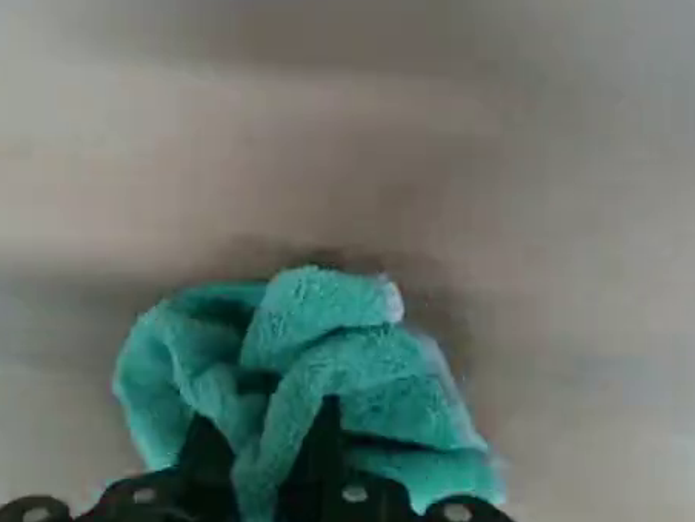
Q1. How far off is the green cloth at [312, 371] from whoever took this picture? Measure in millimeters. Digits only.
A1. 132

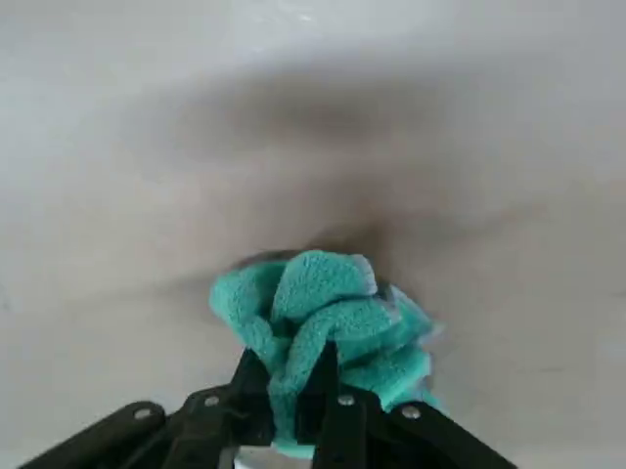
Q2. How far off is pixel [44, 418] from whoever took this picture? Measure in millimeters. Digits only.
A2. 249

